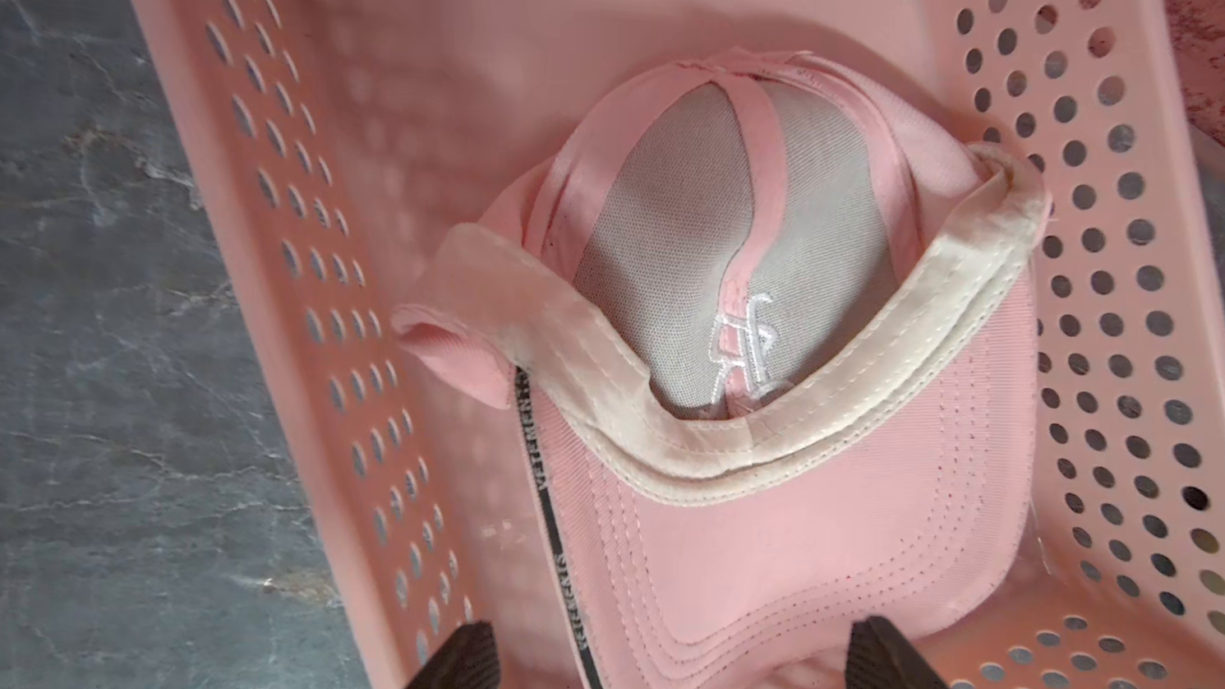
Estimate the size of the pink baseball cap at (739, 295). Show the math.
Actual size ≈ 21.5 cm
Endpoints: (628, 82), (917, 635)
Size in the image = √((917 - 628)² + (635 - 82)²) = 624 px
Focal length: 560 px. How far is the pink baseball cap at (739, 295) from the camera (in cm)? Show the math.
Distance from the camera = focal length × actual size / size in the image = 560 × 21.5 / 624 = 19.3 cm
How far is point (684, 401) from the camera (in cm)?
19.3
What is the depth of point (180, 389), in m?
0.17
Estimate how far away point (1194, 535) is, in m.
0.20
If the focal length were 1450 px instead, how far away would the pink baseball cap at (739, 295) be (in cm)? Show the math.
Distance from the camera = focal length × actual size / size in the image = 1450 × 21.5 / 624 = 50.0 cm
